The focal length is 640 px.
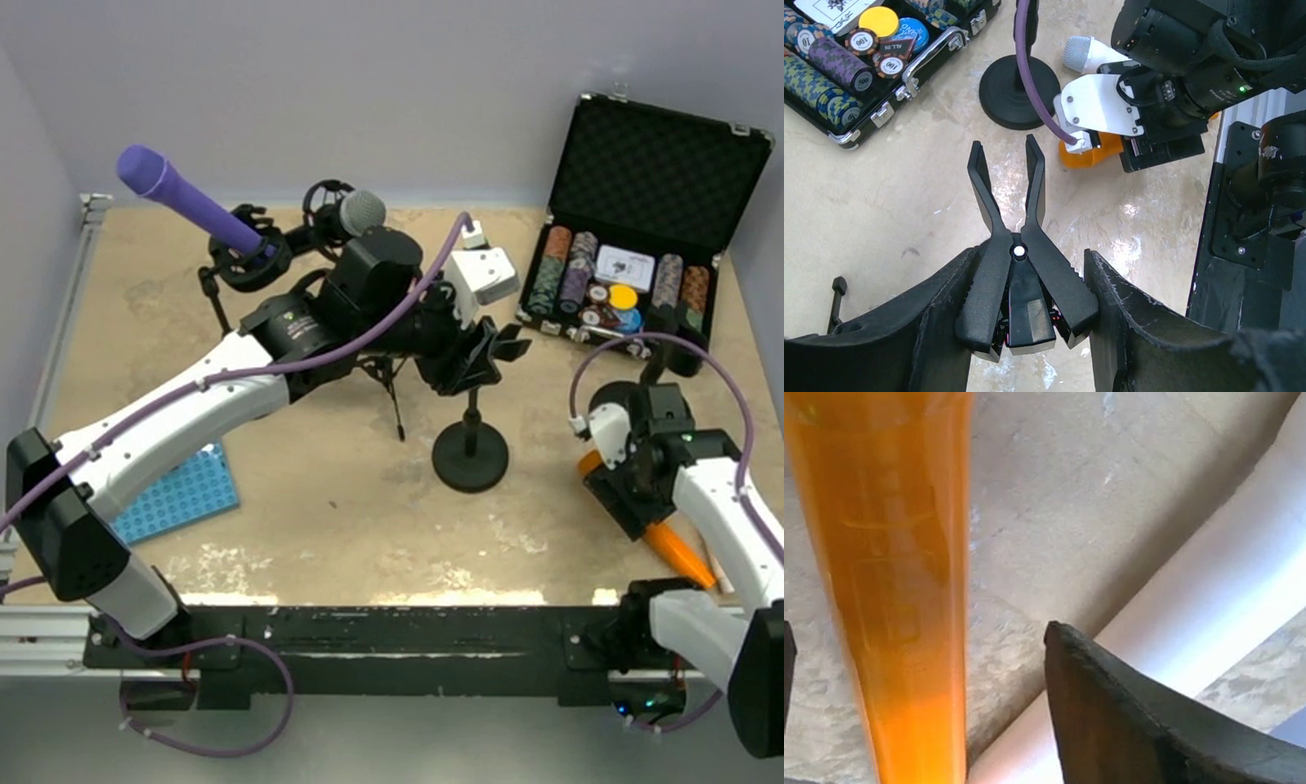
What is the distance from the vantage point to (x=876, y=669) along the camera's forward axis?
14.0cm

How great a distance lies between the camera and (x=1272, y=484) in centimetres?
17.0

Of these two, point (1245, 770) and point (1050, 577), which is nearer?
point (1245, 770)

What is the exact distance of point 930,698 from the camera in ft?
0.505

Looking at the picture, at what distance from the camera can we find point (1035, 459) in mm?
164

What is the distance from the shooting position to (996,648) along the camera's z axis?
0.214 m

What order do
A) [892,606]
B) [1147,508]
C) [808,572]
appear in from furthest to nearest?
[1147,508], [808,572], [892,606]

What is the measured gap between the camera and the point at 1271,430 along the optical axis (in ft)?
0.618

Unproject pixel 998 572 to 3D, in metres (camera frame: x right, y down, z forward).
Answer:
(-0.014, -0.004, 0.189)

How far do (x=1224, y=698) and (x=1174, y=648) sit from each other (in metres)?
0.111

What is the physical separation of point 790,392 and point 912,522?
3.2cm

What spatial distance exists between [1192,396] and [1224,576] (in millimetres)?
48

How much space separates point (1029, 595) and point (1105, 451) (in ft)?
0.172

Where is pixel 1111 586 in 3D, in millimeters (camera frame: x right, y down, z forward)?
(20, -1, 212)

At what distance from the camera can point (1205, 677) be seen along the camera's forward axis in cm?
20.1

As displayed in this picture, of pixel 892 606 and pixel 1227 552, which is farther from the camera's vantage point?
pixel 1227 552

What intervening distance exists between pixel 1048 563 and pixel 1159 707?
0.334ft

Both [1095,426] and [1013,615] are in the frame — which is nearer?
[1095,426]

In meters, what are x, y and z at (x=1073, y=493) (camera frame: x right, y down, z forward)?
(0.007, -0.026, 0.178)

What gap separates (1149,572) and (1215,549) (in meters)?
0.035

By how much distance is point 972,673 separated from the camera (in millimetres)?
219

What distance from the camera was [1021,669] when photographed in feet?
0.747

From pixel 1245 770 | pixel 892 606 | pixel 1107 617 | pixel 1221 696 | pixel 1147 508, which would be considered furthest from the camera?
pixel 1221 696
